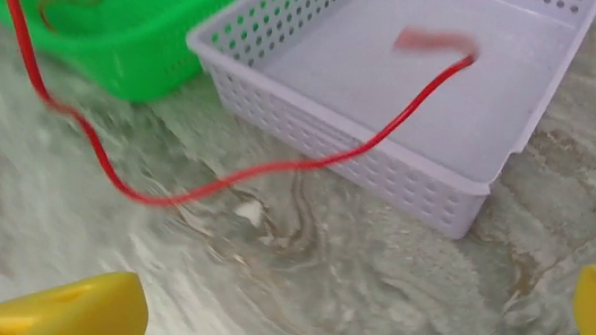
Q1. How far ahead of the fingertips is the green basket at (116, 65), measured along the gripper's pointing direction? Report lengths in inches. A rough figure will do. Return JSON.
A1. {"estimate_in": 10}

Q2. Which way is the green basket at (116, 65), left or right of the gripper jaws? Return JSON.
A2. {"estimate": "left"}

